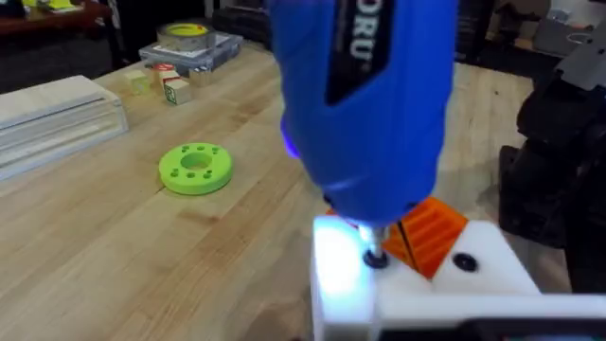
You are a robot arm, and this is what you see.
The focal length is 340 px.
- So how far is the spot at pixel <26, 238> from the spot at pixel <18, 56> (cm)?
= 333.4
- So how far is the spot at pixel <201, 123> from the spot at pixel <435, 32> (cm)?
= 48.8
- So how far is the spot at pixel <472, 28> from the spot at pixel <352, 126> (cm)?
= 178.5
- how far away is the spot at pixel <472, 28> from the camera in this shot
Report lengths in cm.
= 157.5
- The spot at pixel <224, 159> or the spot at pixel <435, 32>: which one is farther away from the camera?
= spot at pixel <224, 159>
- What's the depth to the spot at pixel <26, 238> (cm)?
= 34.4
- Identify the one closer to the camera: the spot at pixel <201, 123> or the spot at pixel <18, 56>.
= spot at pixel <201, 123>
